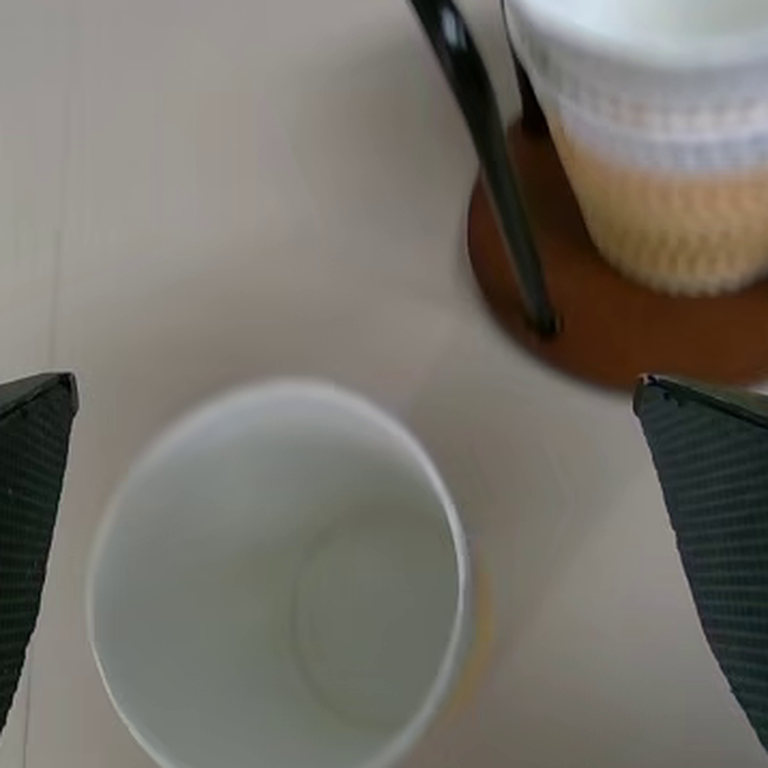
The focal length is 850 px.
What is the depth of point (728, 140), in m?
0.150
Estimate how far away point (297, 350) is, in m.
0.260
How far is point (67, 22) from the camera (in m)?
0.352
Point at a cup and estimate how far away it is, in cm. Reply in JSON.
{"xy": [277, 593], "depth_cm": 21.9}
